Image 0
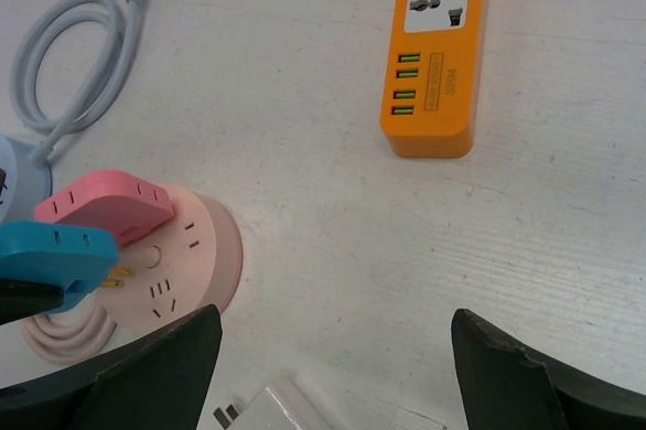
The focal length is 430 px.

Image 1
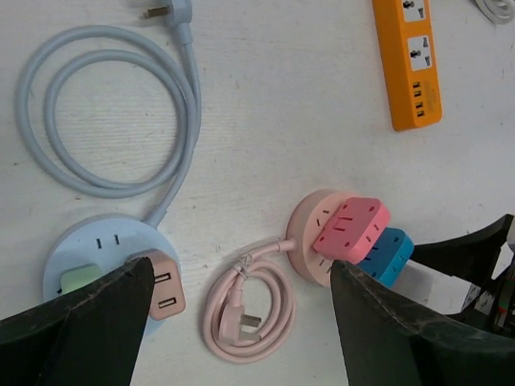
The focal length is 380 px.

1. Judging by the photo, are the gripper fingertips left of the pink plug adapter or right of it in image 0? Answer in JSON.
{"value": "right"}
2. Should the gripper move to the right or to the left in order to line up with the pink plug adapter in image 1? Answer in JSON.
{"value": "right"}
